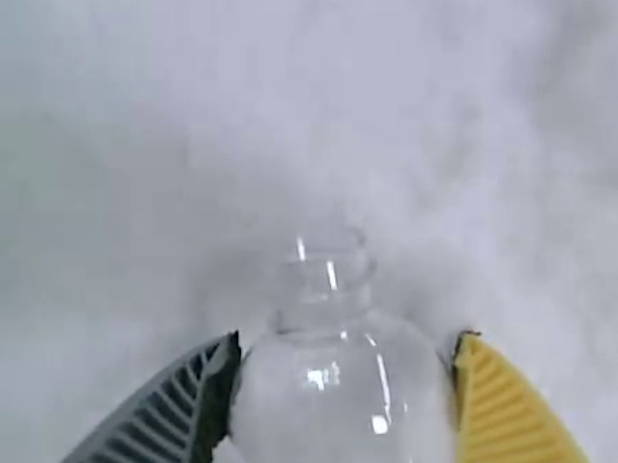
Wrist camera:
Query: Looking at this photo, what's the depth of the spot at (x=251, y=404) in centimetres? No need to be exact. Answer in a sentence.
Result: It's about 13 cm away.
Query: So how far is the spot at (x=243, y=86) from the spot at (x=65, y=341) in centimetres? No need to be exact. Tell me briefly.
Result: Somewhere around 7 cm.
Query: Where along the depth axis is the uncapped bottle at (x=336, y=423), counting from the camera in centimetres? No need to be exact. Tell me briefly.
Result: Depth: 13 cm.
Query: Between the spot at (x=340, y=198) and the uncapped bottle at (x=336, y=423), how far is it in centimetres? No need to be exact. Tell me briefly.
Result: Estimated: 5 cm.
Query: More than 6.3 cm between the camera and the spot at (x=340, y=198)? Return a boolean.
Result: True
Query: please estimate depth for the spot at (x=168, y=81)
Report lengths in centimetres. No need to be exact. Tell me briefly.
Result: Estimated at 12 cm.
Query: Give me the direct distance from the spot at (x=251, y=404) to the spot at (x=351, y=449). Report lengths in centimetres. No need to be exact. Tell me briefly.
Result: Around 2 cm, point to point.
